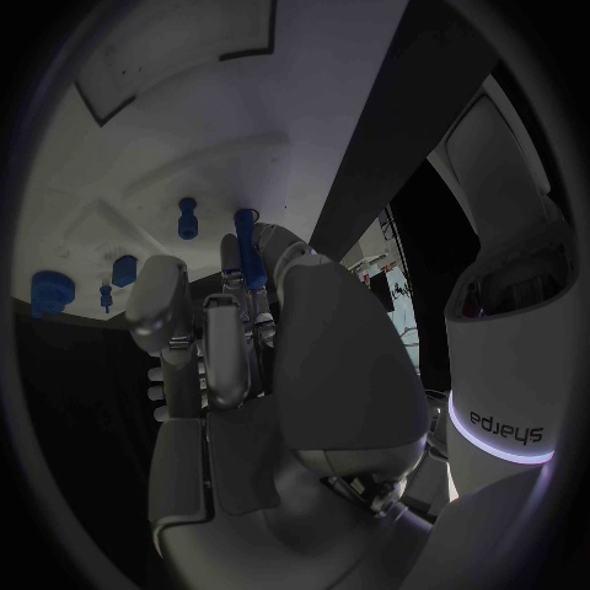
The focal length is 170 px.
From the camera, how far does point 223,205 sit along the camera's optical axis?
0.113 meters

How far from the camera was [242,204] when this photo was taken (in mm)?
120

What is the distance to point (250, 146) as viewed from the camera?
0.078m

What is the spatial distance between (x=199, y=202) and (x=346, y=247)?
0.299 meters

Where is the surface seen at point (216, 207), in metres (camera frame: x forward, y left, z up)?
(0.111, 0.056, 0.053)

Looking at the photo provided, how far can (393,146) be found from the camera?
0.108 meters

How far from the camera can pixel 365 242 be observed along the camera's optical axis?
5.283 feet

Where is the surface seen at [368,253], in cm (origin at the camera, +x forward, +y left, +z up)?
(159.7, -80.2, 34.0)

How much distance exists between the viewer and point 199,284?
0.804 feet

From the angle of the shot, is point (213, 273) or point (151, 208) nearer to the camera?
point (151, 208)

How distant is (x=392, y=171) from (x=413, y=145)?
0.115 ft

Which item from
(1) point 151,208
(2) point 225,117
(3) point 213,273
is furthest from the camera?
(3) point 213,273

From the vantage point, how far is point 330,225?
21.8cm

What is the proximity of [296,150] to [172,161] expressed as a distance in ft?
0.251

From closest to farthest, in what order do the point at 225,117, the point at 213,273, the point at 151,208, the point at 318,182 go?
the point at 225,117, the point at 151,208, the point at 318,182, the point at 213,273

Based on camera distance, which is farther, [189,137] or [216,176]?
[216,176]

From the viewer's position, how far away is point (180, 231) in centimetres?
8.8

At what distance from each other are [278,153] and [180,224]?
7.2 cm

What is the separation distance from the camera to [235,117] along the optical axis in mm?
62

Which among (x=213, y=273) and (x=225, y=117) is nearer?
(x=225, y=117)

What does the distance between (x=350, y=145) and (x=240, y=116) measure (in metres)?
0.083

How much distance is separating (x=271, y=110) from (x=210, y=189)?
0.185 ft

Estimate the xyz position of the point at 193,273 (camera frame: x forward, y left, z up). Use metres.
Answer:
(0.198, 0.130, 0.022)
